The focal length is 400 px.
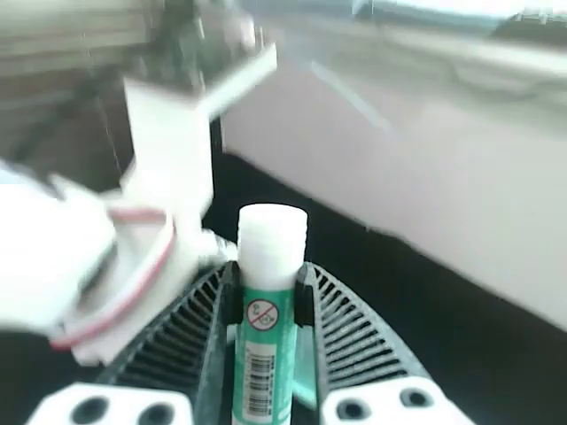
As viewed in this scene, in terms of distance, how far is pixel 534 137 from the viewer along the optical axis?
1.206 ft

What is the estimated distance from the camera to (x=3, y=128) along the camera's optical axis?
52.1 cm

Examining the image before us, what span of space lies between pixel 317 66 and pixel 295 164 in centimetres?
17.9

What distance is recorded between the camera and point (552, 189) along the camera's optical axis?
0.380m

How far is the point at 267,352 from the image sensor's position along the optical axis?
13.5cm

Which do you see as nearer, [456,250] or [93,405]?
[93,405]

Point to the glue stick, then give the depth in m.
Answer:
(265, 306), 0.131 m

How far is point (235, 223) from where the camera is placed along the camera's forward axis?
0.599m

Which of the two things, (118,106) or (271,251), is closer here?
(271,251)

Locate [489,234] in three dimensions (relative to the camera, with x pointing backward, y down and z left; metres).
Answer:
(-0.456, 0.024, -0.224)

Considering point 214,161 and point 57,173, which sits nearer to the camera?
point 57,173

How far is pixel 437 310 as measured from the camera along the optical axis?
47.3cm

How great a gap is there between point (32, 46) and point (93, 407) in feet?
1.908

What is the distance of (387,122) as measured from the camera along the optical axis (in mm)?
485

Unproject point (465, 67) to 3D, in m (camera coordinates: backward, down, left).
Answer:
(-0.364, -0.132, -0.157)

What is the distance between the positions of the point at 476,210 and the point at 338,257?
0.182 metres

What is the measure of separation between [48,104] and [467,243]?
1.904 ft

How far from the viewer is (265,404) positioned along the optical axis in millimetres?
139
